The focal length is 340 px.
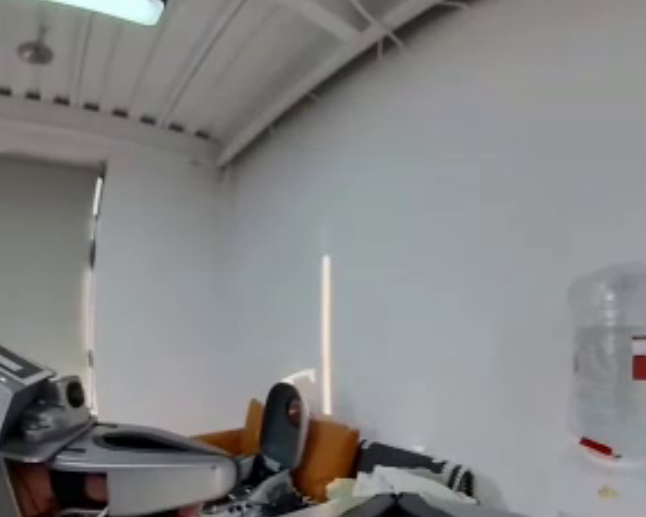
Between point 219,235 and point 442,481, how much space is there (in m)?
2.64

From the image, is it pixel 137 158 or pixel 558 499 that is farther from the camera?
pixel 137 158

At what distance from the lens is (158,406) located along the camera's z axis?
95.81 inches

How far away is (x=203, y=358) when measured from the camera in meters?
2.71

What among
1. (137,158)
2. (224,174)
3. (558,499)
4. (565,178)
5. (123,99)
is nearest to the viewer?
(558,499)

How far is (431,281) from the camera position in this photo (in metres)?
1.31

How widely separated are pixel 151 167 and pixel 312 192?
161.8 cm

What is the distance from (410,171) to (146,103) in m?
2.16

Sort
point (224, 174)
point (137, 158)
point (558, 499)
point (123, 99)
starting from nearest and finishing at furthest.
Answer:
point (558, 499), point (123, 99), point (137, 158), point (224, 174)

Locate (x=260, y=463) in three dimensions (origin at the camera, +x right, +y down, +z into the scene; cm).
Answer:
(-34.2, 97.8, 149.8)

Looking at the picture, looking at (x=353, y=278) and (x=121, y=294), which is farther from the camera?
(x=121, y=294)

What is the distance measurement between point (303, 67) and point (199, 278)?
1782 millimetres

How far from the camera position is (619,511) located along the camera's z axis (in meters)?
0.41

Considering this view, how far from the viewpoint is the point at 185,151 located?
297.0 centimetres

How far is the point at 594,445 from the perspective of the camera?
55.0 cm

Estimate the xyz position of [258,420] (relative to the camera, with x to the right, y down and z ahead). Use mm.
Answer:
(-410, 929, 1882)

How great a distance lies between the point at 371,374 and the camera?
1.48 m

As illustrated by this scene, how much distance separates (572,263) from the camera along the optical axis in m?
0.88

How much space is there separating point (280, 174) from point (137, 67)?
120.0cm

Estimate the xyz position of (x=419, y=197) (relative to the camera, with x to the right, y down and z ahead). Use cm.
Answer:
(40.4, -27.1, 142.9)

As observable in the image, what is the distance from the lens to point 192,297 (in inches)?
110.09

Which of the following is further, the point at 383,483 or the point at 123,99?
the point at 123,99

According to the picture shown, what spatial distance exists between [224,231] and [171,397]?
143.3 centimetres
